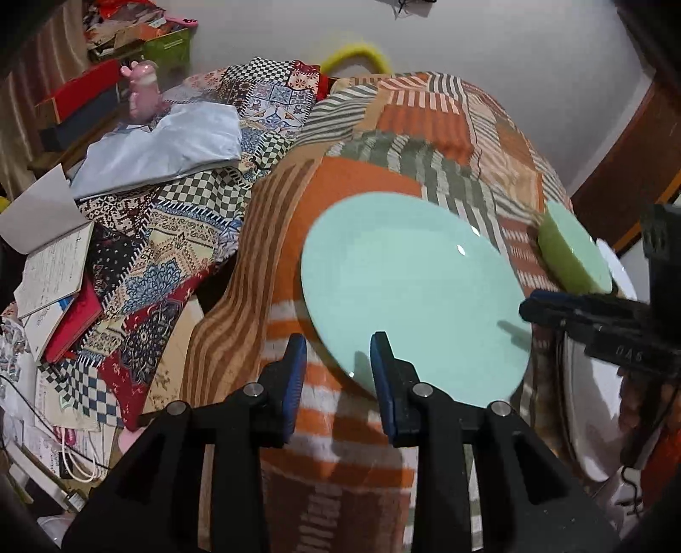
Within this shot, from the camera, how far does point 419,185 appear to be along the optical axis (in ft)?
0.88

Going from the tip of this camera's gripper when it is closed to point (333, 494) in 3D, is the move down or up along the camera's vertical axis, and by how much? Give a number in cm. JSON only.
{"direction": "down", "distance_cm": 7.1}

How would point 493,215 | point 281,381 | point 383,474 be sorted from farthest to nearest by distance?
point 493,215 → point 383,474 → point 281,381

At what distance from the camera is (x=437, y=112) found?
1.355 ft

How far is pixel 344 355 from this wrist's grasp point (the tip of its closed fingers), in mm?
8

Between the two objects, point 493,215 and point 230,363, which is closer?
point 230,363

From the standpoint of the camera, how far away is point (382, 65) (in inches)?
42.92

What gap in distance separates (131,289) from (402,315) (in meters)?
0.40

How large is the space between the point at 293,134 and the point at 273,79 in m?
0.28

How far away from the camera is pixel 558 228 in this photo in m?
0.21

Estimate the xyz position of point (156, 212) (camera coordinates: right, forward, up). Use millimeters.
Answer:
(-313, 354, 105)

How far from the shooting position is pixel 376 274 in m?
0.17

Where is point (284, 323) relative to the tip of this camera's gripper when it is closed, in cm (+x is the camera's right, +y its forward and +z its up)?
(-3.3, 2.2, 0.5)

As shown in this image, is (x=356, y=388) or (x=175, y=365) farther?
(x=175, y=365)

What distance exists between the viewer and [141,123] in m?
0.46

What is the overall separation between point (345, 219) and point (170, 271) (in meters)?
0.33

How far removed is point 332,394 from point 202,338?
152 mm

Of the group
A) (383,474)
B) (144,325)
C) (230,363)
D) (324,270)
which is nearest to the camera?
(383,474)

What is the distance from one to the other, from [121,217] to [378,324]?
0.47 m

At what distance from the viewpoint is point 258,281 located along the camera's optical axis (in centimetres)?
21.0

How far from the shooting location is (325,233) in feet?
0.54

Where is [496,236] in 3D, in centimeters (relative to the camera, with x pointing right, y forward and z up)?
(17.1, 25.0, 4.2)

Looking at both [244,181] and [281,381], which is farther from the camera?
[244,181]

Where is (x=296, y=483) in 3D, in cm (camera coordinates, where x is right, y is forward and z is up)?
(-2.2, 9.6, -10.1)

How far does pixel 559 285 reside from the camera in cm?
22.4

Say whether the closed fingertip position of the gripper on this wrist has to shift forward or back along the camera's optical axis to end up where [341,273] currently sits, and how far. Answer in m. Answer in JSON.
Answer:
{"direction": "forward", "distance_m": 0.028}

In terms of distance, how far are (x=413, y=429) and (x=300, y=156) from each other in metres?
0.33
